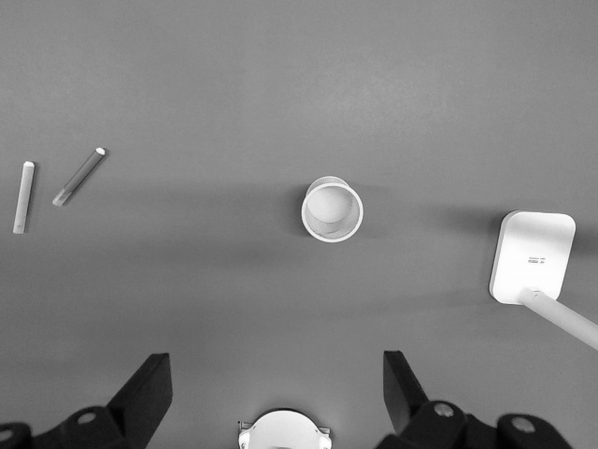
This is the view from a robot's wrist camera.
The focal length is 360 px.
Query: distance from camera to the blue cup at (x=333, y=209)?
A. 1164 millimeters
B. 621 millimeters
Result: B
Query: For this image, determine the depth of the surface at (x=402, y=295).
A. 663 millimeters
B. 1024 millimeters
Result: A
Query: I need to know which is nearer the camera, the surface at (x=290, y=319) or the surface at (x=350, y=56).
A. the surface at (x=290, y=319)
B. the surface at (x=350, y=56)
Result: B
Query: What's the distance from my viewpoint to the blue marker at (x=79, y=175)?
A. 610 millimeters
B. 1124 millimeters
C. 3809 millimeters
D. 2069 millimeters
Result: A
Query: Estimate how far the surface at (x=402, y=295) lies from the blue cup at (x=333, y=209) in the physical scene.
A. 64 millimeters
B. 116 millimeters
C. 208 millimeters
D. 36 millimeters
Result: C
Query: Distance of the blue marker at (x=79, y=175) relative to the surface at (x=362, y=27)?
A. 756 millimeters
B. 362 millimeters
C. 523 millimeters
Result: C
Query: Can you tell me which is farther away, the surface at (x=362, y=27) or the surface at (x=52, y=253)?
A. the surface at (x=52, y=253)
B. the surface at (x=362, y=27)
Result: A
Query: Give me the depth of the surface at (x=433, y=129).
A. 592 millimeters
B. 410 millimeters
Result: A
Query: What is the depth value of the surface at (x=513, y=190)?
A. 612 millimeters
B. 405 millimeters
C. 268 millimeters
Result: A
